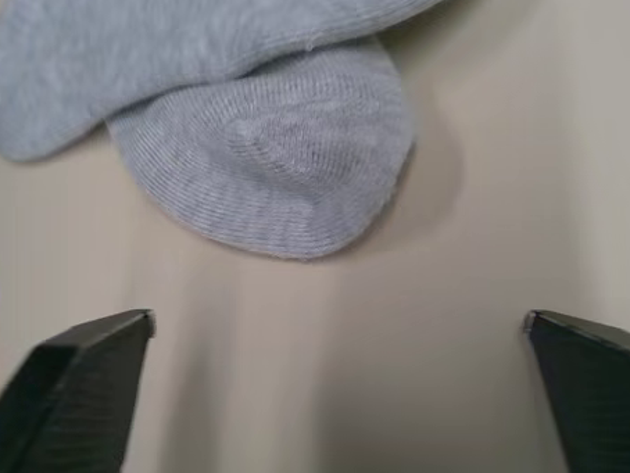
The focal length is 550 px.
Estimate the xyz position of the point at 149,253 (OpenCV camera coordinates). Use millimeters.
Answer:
(-44, 5, 145)

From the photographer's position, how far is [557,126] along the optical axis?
0.117 m

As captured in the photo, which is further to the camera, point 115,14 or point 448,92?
point 115,14

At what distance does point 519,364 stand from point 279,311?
2.06 inches

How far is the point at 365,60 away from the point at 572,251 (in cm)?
6.2

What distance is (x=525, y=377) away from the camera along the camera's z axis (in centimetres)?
9.9

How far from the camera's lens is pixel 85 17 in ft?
0.606

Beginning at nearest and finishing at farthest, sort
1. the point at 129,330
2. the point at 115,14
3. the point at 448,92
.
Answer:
the point at 129,330 < the point at 448,92 < the point at 115,14

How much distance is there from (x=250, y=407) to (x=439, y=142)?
0.237 feet

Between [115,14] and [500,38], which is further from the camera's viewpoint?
[115,14]

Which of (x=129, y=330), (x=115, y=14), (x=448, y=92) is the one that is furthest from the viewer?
(x=115, y=14)

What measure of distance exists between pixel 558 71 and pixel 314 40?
55 mm

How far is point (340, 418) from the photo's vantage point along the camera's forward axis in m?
0.110

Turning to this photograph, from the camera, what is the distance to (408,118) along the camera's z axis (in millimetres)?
123

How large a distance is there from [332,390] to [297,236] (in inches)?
1.38

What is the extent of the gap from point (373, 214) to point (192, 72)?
6.6 centimetres

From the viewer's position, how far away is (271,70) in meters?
0.134

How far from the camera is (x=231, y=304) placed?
129mm

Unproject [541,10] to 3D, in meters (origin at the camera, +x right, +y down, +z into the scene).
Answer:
(0.052, -0.051, 0.125)

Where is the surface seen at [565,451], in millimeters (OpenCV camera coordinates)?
(41, 35, 86)

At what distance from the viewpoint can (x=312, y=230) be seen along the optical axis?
0.123 m

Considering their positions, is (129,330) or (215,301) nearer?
(129,330)

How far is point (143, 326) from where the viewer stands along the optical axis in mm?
98
